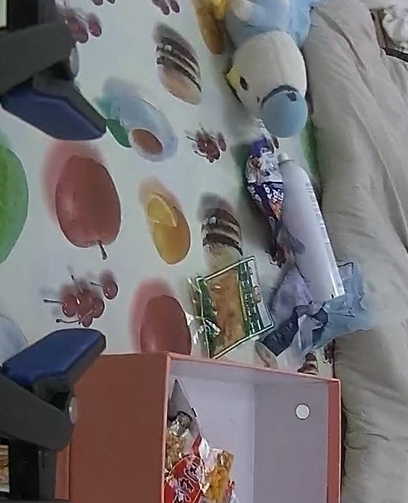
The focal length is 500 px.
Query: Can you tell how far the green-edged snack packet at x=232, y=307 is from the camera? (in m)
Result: 0.611 metres
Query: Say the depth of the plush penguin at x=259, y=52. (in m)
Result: 0.645 metres
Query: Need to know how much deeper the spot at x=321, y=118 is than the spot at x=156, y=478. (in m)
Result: 0.632 metres
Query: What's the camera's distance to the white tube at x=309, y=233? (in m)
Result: 0.722 metres
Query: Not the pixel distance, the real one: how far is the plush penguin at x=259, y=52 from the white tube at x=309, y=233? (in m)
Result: 0.271 metres
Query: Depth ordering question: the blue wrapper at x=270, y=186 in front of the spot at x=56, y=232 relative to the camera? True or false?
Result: false
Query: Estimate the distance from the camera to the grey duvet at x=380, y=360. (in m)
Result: 0.822 metres
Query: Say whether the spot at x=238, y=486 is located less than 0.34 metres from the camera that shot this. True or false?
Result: false
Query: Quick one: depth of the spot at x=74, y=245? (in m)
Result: 0.416 metres
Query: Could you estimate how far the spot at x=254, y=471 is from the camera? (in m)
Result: 0.595 metres
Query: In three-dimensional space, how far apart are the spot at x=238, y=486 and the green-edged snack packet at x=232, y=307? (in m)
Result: 0.226 metres
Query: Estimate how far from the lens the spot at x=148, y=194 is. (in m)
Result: 0.515 metres
